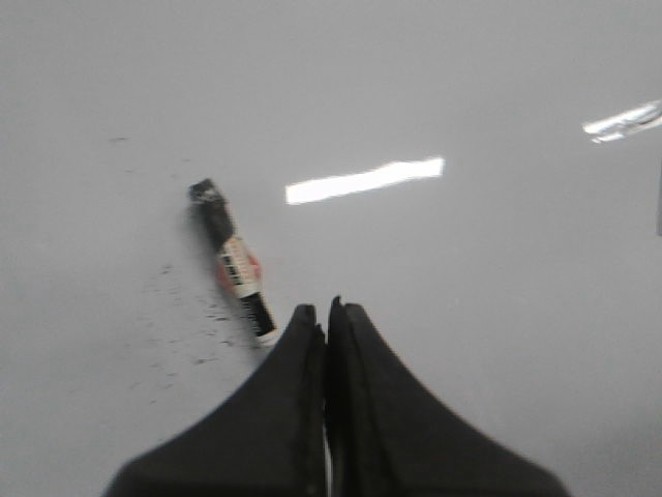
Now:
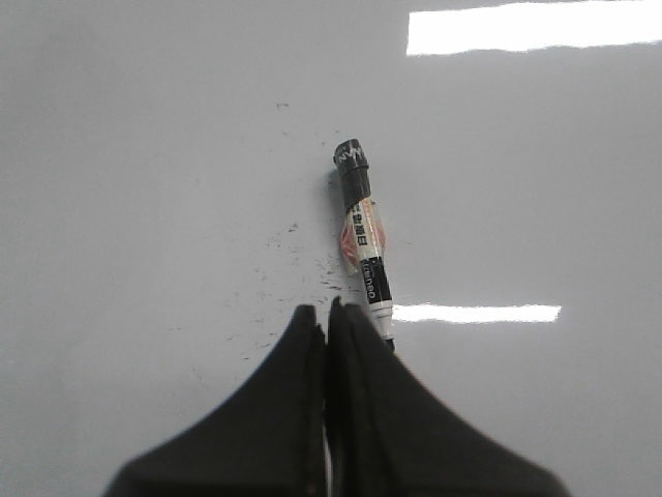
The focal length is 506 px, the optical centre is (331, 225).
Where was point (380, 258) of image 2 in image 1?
[258, 293]
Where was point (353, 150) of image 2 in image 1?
[209, 192]
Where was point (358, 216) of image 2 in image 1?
[227, 258]
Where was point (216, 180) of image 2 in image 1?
[69, 238]
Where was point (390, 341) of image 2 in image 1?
hidden
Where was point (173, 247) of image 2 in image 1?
[43, 318]
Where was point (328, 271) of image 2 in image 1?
[211, 305]
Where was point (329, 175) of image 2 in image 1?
[188, 209]
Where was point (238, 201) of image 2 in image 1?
[100, 255]
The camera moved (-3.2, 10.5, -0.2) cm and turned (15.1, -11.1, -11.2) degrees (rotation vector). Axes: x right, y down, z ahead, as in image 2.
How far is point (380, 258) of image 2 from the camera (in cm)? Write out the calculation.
Same point in image 1: (258, 293)
Lens distortion: small
Without the rotation = (258, 293) rotated by (-15.1, 11.1, 11.2) degrees = (329, 428)
Parallax in y = 428 − 258 = 170 px
Pixels from centre = 428 − 225 = 203 px
Depth = (focal length × move down − pixels from centre × move ahead) / parallax = (506 × 10.5 − 203 × (-0.2)) / 170 = (5313 − (-40.6)) / 170 = 5353.6 / 170 = 31.5 cm
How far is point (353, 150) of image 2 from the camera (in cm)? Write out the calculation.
Same point in image 1: (209, 192)
Lens distortion: small
Without the rotation = (209, 192) rotated by (-15.1, 11.1, 11.2) degrees = (304, 312)
Parallax in y = 312 − 150 = 162 px
Pixels from centre = 312 − 225 = 87 px
Depth = (focal length × move down − pixels from centre × move ahead) / parallax = (506 × 10.5 − 87 × (-0.2)) / 162 = (5313 − (-17.4)) / 162 = 5330.4 / 162 = 32.9 cm
